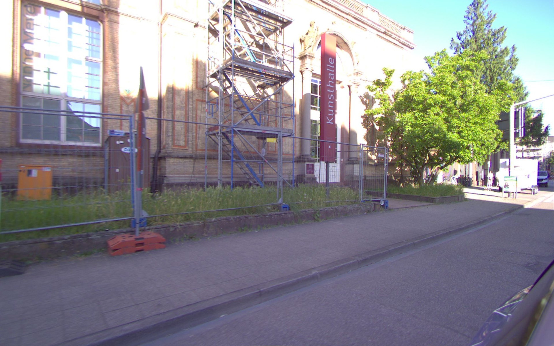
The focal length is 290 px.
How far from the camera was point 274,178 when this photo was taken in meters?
12.4

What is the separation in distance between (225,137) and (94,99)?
4.53m

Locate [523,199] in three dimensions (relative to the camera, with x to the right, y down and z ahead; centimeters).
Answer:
(1308, 153, 1498)

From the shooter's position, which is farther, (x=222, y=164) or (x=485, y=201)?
(x=485, y=201)

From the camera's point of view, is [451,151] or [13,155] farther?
[451,151]

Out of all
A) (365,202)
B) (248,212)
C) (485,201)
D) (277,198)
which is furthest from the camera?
(485,201)

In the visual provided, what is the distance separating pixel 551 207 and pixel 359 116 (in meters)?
9.65

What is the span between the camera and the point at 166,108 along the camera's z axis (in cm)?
985

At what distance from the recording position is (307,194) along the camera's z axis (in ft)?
30.5

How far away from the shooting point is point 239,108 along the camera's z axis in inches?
433

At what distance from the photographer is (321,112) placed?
974cm

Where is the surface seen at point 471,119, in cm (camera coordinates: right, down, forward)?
(921, -224, 1333)

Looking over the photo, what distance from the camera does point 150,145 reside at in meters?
10.3

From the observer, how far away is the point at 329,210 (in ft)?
27.2

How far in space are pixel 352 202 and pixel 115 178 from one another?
7207 millimetres

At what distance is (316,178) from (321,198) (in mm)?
6271

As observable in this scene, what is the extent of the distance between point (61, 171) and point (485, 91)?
17.4 metres

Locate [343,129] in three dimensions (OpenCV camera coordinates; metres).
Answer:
(3.83, -2.11, 15.64)

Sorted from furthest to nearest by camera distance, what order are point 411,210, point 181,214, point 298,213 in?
point 411,210 → point 298,213 → point 181,214

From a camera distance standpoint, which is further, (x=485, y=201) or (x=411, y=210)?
(x=485, y=201)

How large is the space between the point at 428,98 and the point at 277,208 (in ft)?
33.6

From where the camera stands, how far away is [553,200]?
16000 mm

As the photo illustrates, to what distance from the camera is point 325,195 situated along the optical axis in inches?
396
